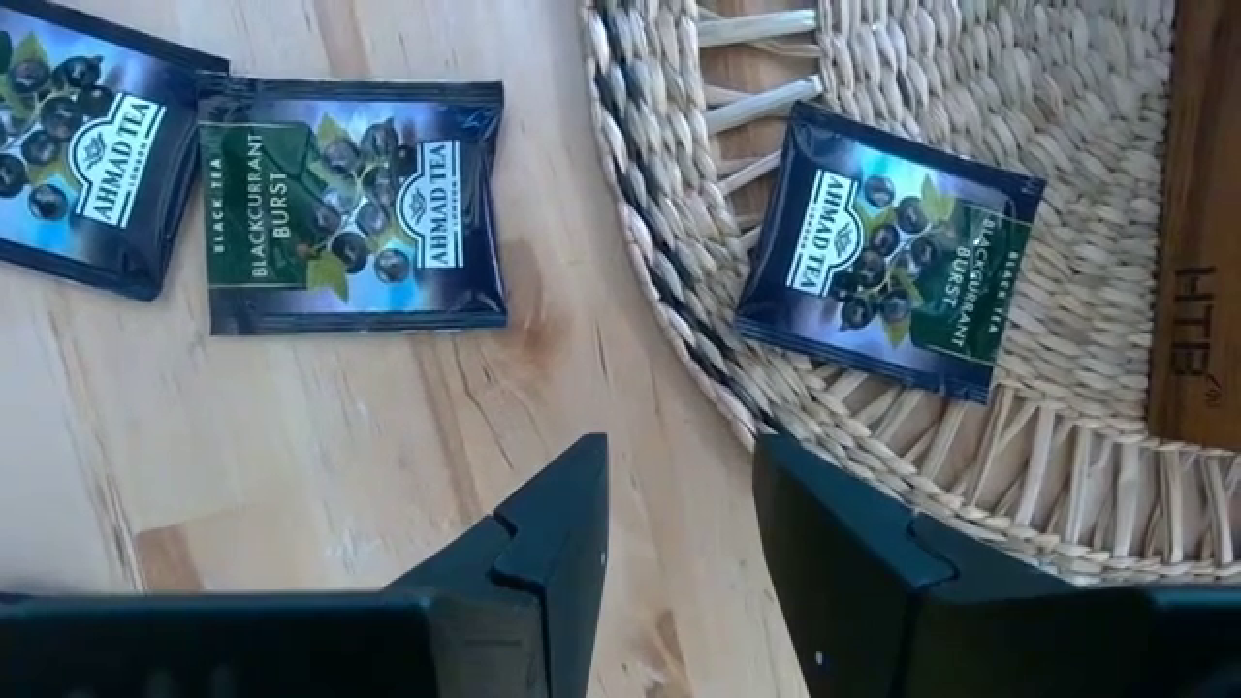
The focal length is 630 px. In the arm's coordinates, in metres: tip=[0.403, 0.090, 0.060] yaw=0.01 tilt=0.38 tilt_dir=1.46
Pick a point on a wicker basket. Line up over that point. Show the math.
Wicker basket: at (1018, 80)
Spot straight below the gripper: (661, 422)
Offset right in the image ≈ 0.103 m
Offset up in the image ≈ 0.098 m
Image right, in the arm's axes = (cos(yaw), sin(yaw)) = (cos(0.01), sin(0.01)) = (1.000, 0.010)
Image up, in the arm's axes = (-sin(yaw), cos(yaw)) = (-0.010, 1.000)
Move = offset right · image right + offset up · image up = 0.103 · (1.000, 0.010) + 0.098 · (-0.010, 1.000) = (0.102, 0.099) m
Target = tip + move = (0.403, 0.090) + (0.102, 0.099) = (0.505, 0.189) m
Length of the move = √(0.102² + 0.099²) = 0.142 m
Lined up before the move (within 0.02 m)? 0.142 ≥ 0.02, so no
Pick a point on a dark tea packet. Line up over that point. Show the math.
Dark tea packet: at (877, 293)
Spot straight below the gripper: (661, 422)
Offset right in the image ≈ 0.058 m
Offset up in the image ≈ 0.035 m
Image right, in the arm's axes = (cos(yaw), sin(yaw)) = (cos(0.01), sin(0.01)) = (1.000, 0.010)
Image up, in the arm's axes = (-sin(yaw), cos(yaw)) = (-0.010, 1.000)
Move = offset right · image right + offset up · image up = 0.058 · (1.000, 0.010) + 0.035 · (-0.010, 1.000) = (0.058, 0.036) m
Target = tip + move = (0.403, 0.090) + (0.058, 0.036) = (0.461, 0.126) m
Length of the move = √(0.058² + 0.036²) = 0.068 m
Lined up before the move (within 0.02 m)? 0.068 ≥ 0.02, so no
